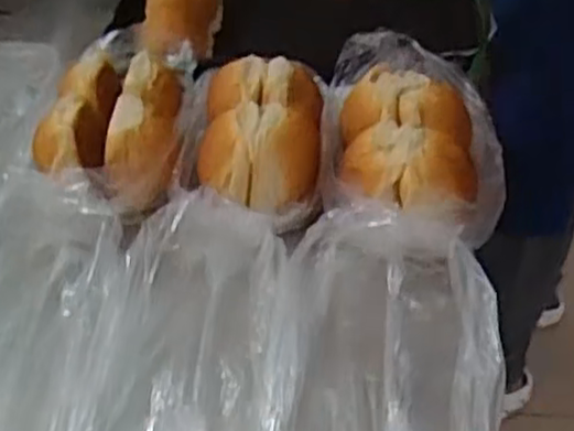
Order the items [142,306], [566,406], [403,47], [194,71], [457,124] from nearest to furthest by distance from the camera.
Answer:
[142,306] < [457,124] < [403,47] < [194,71] < [566,406]

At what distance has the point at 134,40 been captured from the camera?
1.205m

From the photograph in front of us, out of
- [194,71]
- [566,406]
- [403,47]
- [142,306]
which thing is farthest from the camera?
[566,406]

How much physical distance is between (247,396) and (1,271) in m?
0.331

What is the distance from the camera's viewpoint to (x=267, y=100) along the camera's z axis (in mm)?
1009

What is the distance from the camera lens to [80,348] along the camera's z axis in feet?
2.764

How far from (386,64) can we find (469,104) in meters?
0.117

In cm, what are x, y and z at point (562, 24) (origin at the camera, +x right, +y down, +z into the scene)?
(46.0, -31.8, 135.2)

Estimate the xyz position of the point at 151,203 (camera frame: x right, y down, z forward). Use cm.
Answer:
(-17.0, -1.5, 100.9)

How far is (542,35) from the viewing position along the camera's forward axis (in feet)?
4.508

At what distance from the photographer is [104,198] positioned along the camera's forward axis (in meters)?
0.942

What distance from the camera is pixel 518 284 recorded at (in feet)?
4.228

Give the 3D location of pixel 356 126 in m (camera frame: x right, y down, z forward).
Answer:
(0.085, -0.109, 0.986)

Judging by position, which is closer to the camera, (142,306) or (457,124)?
(142,306)

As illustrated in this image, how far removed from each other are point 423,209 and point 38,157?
499mm

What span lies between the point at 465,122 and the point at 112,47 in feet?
1.729

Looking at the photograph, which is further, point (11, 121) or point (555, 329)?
point (555, 329)

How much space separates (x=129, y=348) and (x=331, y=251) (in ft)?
0.794

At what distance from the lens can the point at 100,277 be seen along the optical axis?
921 millimetres

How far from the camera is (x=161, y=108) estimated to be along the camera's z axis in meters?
1.042

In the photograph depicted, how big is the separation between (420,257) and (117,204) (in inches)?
14.30

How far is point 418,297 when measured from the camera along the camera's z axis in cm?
83.6

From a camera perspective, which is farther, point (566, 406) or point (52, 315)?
point (566, 406)
